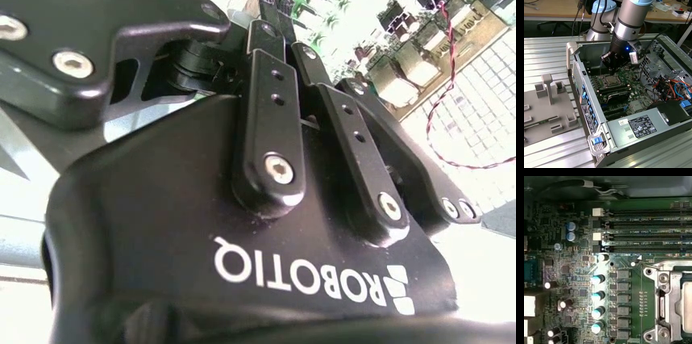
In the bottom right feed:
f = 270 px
Seen from the camera, the large square cut-out at (x=673, y=304) lies at a depth of two hundred sixteen millimetres.
Along the camera's viewing axis, point (x=634, y=225) is two hundred twenty-nine millimetres out.
A straight line from point (x=634, y=225) to the large square cut-out at (x=673, y=304) would be seventy-four millimetres long.
The segment joining point (x=573, y=232) and point (x=585, y=277) has a length of forty-one millimetres.
The z-distance from the camera to point (x=554, y=206) is two hundred forty-five millimetres.
